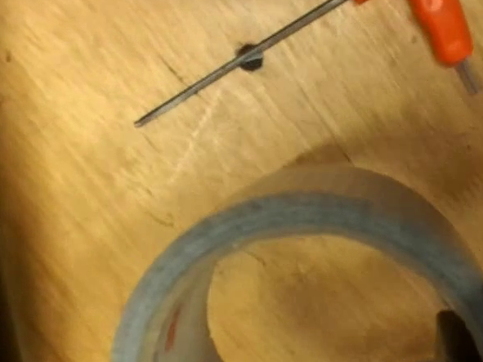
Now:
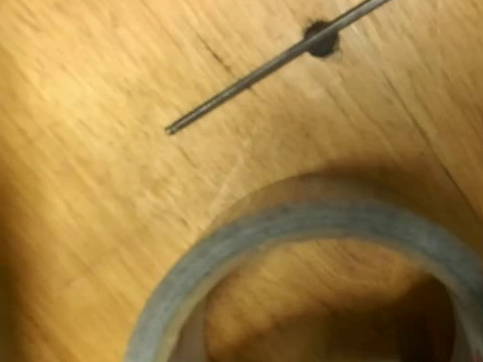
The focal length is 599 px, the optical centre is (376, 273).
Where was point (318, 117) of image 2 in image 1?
[249, 115]
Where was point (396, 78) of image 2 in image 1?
[307, 87]
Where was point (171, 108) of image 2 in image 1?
[139, 107]
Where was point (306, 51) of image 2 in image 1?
[238, 66]
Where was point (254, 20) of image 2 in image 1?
[199, 42]
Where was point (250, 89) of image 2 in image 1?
[197, 94]
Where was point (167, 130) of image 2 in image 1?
[135, 123]
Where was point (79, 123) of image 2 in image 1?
[72, 117]
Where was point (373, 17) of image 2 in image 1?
[288, 41]
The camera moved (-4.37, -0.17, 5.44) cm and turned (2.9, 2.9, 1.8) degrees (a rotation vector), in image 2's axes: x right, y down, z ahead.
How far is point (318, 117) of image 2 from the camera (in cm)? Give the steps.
In image 1: (249, 115)
Lens distortion: small
With the camera's turn undone = (249, 115) rotated by (-2.9, -2.9, -1.8) degrees = (214, 150)
Parallax in x = 214 − 318 = -104 px
Pixels from centre = 214 − 376 = -162 px
Depth = (focal length × move right − pixels from centre × move ahead) ÷ parallax = (599 × (-4.37) − (-162) × 5.44) ÷ (-104) = (-2617.63 − (-881.28)) ÷ (-104) = -1736.35 ÷ (-104) = 16.7 cm
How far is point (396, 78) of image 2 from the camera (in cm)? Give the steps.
In image 1: (307, 87)
Lens distortion: small
With the camera's turn undone = (307, 87) rotated by (-2.9, -2.9, -1.8) degrees = (272, 121)
Parallax in x = 272 − 396 = -124 px
Pixels from centre = 272 − 376 = -104 px
Depth = (focal length × move right − pixels from centre × move ahead) ÷ parallax = (599 × (-4.37) − (-104) × 5.44) ÷ (-124) = (-2617.63 − (-565.76)) ÷ (-124) = -2051.87 ÷ (-124) = 16.5 cm
